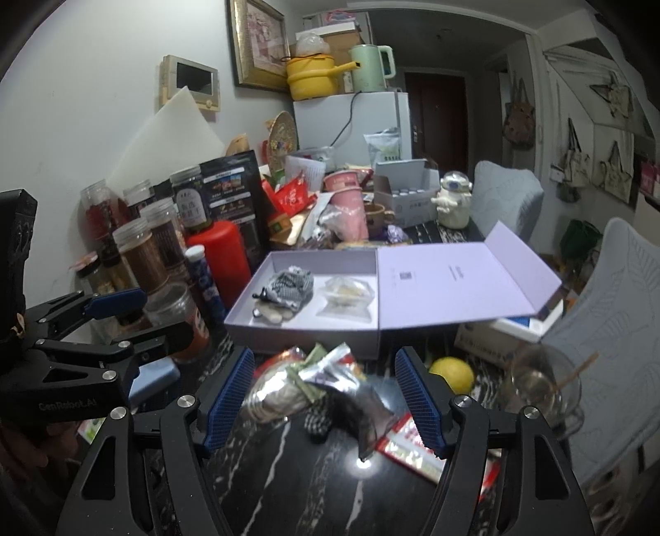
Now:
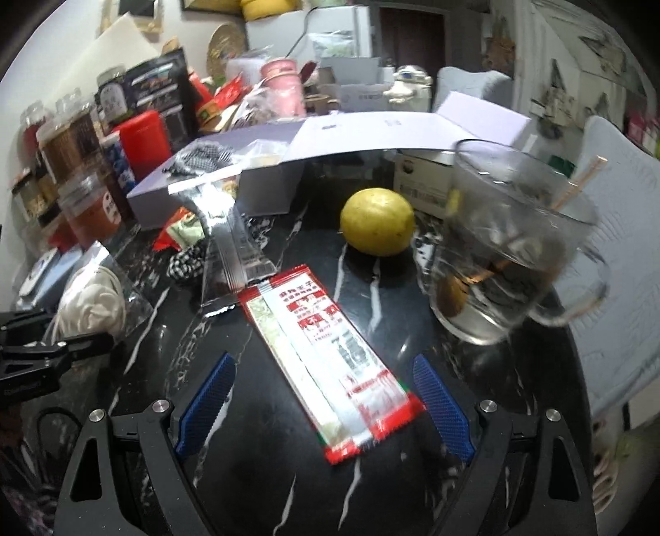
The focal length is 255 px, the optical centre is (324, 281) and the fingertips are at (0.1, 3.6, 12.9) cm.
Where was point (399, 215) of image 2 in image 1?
[466, 384]
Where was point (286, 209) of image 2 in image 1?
[376, 355]
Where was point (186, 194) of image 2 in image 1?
[321, 379]
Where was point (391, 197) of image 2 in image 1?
[462, 368]
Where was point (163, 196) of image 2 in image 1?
[266, 333]
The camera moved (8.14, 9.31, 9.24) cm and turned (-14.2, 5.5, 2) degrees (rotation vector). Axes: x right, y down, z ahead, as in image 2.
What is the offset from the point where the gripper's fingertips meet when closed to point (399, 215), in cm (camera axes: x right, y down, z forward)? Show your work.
Match in image 1: (466, 384)
Lens distortion: too large to triangulate
Depth ≈ 17.2 cm
Right of the camera ≈ 5.3 cm
Down from the camera ≈ -4.7 cm
From the fingertips = (right, down, depth) - fingertips = (5.3, -4.7, 17.2) - (0.1, 3.6, 12.9) = (5.2, -8.3, 4.3) cm
Between the fingers? no
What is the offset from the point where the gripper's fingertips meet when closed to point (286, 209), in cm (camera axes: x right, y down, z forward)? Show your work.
Match in image 1: (376, 355)
Lens distortion: too large to triangulate
Depth ≈ 26.3 cm
Right of the camera ≈ -4.2 cm
Down from the camera ≈ -7.7 cm
From the fingertips = (right, down, depth) - fingertips = (-4.2, -7.7, 26.3) - (0.1, 3.6, 12.9) = (-4.3, -11.3, 13.4) cm
Between the fingers? no
